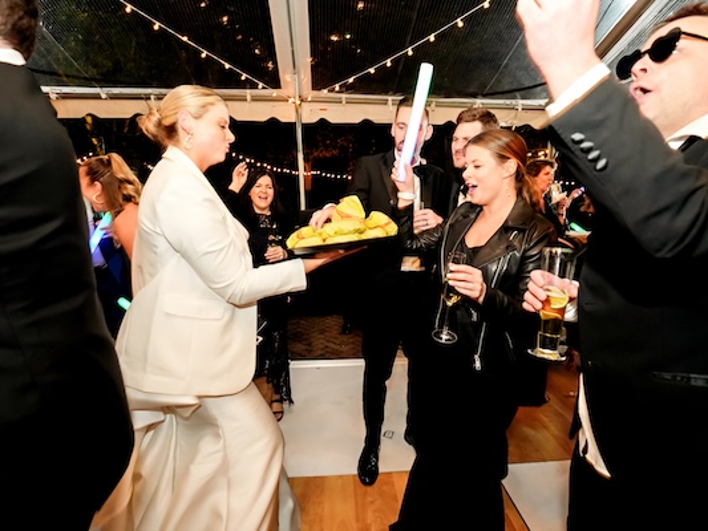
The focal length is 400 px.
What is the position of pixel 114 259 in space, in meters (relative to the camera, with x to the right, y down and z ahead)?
(-1.62, -0.04, 2.75)

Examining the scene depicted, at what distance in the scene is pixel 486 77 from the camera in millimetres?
4136

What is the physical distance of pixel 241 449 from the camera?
1733 millimetres

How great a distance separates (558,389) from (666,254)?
3.62m

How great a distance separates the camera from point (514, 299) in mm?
1690

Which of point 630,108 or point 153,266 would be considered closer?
point 630,108

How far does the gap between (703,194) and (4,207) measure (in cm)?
122

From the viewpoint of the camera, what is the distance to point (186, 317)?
161 centimetres

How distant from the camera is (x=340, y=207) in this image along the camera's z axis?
211 centimetres

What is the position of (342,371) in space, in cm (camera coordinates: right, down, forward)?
(-12, 105, 401)

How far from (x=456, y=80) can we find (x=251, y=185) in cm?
241

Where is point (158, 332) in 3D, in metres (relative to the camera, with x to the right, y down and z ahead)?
(-0.77, 0.27, 1.61)

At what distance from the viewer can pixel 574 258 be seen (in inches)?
53.2

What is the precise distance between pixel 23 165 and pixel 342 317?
17.8 feet

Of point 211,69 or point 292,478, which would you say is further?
point 211,69

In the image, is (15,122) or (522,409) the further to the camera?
(522,409)

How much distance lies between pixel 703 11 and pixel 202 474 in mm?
2202

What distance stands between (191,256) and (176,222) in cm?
14

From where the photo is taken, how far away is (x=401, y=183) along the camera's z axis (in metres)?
2.49

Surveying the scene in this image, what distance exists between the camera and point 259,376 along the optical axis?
3586mm

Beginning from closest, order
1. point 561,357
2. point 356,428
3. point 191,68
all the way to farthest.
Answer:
1. point 561,357
2. point 356,428
3. point 191,68

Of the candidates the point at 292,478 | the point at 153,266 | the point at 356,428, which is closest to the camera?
the point at 153,266

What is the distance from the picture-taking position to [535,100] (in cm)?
464
